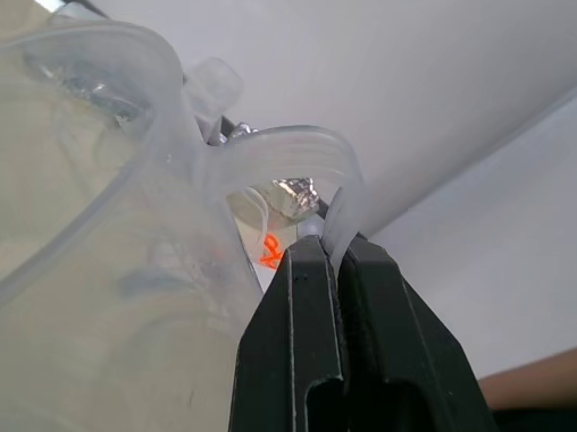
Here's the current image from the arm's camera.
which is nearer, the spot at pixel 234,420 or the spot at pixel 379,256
spot at pixel 234,420
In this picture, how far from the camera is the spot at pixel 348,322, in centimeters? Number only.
7.1
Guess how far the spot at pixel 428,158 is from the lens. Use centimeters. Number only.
88.8
